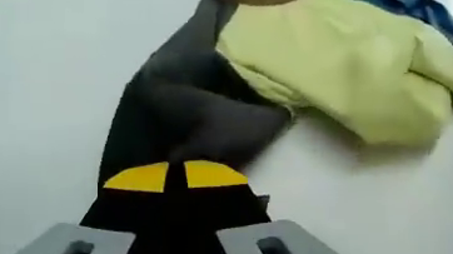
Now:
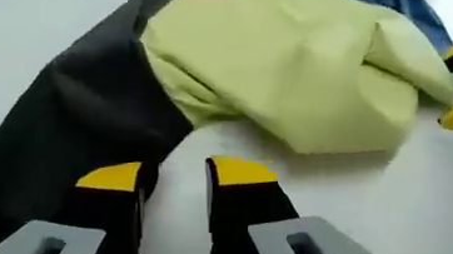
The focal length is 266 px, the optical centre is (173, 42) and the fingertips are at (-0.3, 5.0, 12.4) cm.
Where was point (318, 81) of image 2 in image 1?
[373, 84]
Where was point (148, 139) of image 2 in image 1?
[238, 139]
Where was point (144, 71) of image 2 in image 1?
[231, 79]
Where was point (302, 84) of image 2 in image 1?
[361, 87]
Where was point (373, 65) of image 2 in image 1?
[415, 72]
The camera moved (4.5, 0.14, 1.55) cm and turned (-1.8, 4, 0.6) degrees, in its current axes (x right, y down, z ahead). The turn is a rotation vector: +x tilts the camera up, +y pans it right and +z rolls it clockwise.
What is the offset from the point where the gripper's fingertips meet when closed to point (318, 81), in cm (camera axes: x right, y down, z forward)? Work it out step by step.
Match in image 1: (373, 84)
Lens distortion: too large to triangulate
Depth by eye ~ 13.4 cm
Right of the camera ~ 8.2 cm
Down from the camera ~ 2.2 cm
Offset = (right, down, depth) - fingertips = (8.2, 2.2, 13.4) - (-0.3, 5.0, 12.4) = (8.5, -2.8, 1.0) cm
Would closing now pinch that exact spot? no
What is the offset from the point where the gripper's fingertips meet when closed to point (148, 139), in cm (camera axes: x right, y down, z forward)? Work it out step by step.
Match in image 1: (238, 139)
Lens distortion: too large to triangulate
Depth by eye ~ 15.3 cm
Right of the camera ~ -1.5 cm
Down from the camera ~ 5.9 cm
Offset = (right, down, depth) - fingertips = (-1.5, 5.9, 15.3) - (-0.3, 5.0, 12.4) = (-1.2, 0.9, 2.9) cm
Would closing now pinch that exact spot? no
